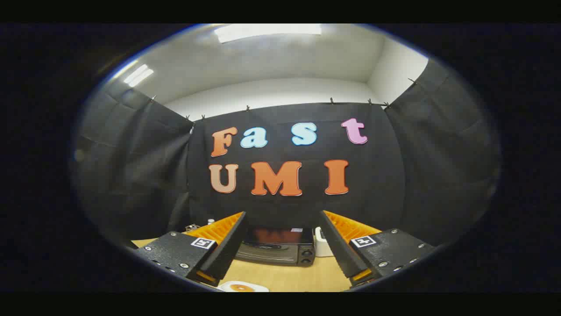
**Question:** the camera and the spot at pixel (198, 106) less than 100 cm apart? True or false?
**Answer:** false

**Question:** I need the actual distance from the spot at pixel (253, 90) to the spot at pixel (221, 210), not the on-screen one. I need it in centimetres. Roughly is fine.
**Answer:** 208 cm

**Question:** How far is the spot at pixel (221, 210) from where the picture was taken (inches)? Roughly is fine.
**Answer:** 46 in

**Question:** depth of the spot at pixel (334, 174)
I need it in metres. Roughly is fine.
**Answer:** 0.99 m

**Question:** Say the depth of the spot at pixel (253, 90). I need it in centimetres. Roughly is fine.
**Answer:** 205 cm

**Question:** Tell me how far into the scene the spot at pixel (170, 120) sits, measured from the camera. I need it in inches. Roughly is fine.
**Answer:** 43 in

